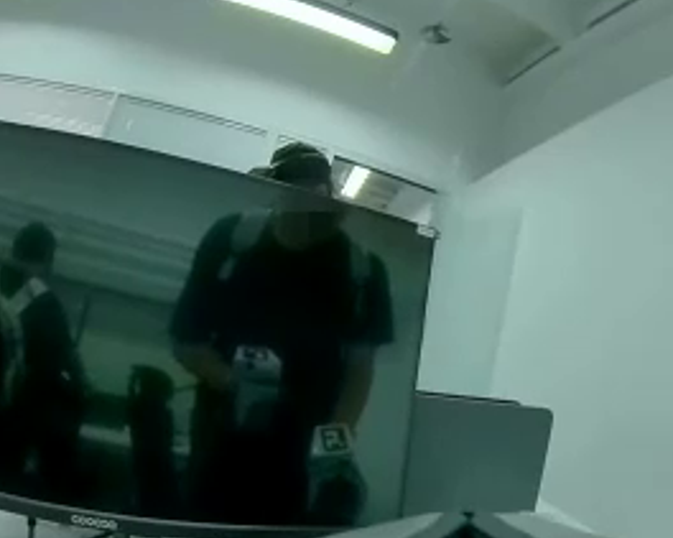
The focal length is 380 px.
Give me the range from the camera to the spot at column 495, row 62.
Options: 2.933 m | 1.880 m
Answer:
2.933 m
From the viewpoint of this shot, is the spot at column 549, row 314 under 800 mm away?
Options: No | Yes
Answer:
No
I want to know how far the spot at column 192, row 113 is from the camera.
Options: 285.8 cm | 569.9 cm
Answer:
285.8 cm
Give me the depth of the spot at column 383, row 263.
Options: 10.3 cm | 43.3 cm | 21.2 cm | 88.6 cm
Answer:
43.3 cm
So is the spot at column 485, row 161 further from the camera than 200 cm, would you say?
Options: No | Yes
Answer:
Yes
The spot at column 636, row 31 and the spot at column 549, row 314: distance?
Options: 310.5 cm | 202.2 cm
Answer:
202.2 cm
